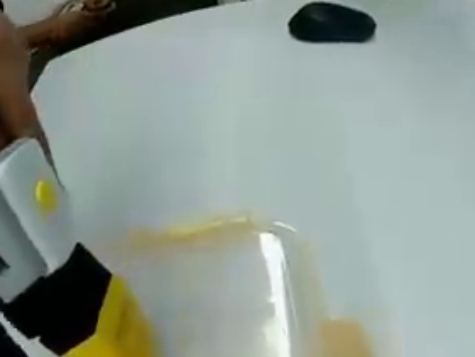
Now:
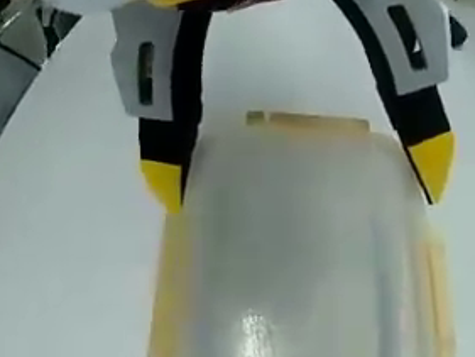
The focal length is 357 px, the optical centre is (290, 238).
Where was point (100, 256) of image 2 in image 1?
hidden
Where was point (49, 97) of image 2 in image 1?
hidden
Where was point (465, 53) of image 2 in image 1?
[379, 43]
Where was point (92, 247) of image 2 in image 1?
hidden
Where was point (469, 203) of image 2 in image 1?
[386, 204]
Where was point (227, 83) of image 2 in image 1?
[141, 148]
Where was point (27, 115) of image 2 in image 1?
out of view
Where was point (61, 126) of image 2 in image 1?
hidden
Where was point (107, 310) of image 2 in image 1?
out of view
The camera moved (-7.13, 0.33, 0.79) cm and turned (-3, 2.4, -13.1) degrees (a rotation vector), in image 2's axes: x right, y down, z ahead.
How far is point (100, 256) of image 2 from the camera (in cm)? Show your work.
In image 1: hidden, so can't triangulate
Depth ≈ 20.7 cm
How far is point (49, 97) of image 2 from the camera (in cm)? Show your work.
In image 1: hidden, so can't triangulate
Depth ≈ 26.7 cm
